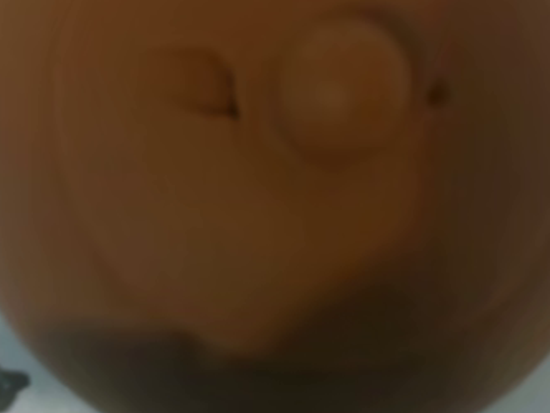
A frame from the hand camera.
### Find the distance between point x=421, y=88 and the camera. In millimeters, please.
154 millimetres

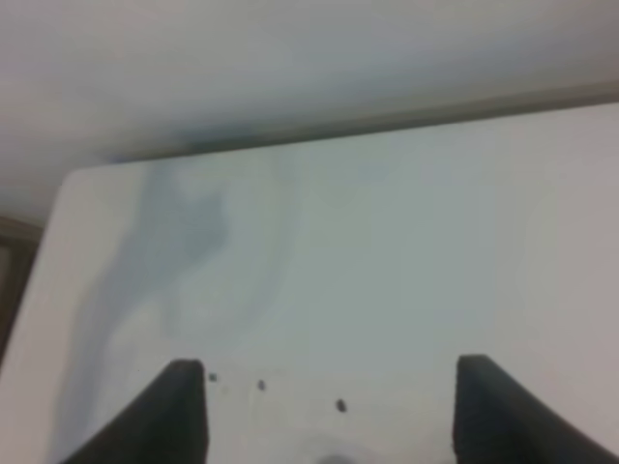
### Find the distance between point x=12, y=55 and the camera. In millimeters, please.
478 millimetres

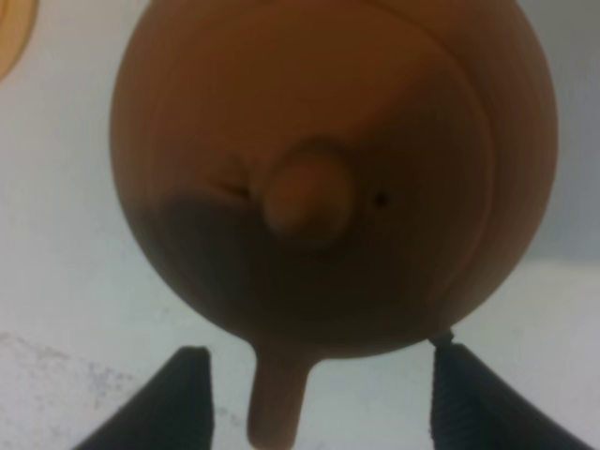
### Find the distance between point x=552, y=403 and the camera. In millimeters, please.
177 millimetres

